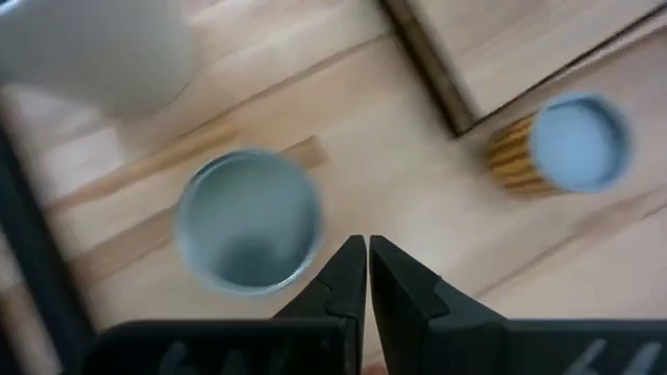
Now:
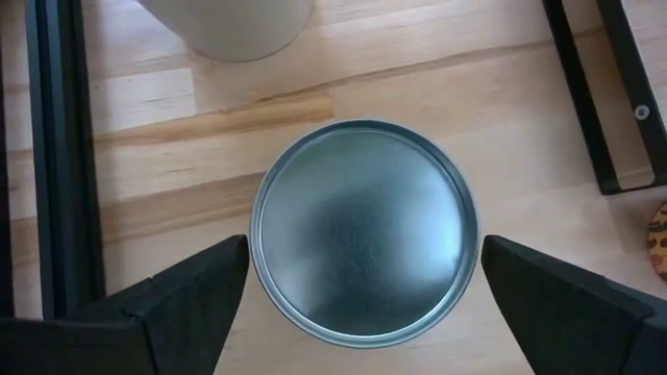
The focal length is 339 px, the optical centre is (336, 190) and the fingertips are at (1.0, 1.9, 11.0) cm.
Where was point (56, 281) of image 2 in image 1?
[53, 327]
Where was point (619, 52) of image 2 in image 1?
[425, 39]
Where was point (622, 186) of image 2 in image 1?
[463, 129]
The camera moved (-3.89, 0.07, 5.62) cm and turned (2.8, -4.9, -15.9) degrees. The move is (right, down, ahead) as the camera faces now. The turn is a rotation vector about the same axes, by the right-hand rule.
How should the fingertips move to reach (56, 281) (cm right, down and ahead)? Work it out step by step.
In image 1: (53, 327)
Lens distortion: small
With the camera's turn undone = (53, 327) rotated by (-2.8, 4.9, 15.9) degrees = (68, 261)
Parallax in y = 261 - 281 = -20 px
Pixels from centre = 261 - 190 = 71 px
Depth = (focal length * move down - pixels from centre * move ahead) / parallax = (339 * 0.07 - 71 * 5.62) / (-20) = (23.73 - 399.02) / (-20) = -375.29 / (-20) = 18.8 cm
Right of the camera ~ -15.7 cm
Down from the camera ~ 5.1 cm
Offset = (right, down, depth) - fingertips = (-15.7, 5.1, 18.8) - (1.0, 1.9, 11.0) = (-16.7, 3.2, 7.8) cm
Between the fingers? no
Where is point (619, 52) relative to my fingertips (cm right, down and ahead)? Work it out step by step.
In image 1: (425, 39)
Lens distortion: small
With the camera's turn undone = (425, 39) rotated by (-2.8, 4.9, 15.9) degrees = (491, 88)
Parallax in x = 491 - 619 = -128 px
Pixels from centre = 491 - 336 = 155 px
Depth = (focal length * move right - pixels from centre * move ahead) / parallax = (339 * (-3.89) - 155 * 5.62) / (-128) = (-1318.71 - 871.1) / (-128) = -2189.81 / (-128) = 17.1 cm
Right of the camera ~ 14.5 cm
Down from the camera ~ -7.1 cm
Offset = (right, down, depth) - fingertips = (14.5, -7.1, 17.1) - (1.0, 1.9, 11.0) = (13.5, -9.0, 6.1) cm
Between the fingers? no
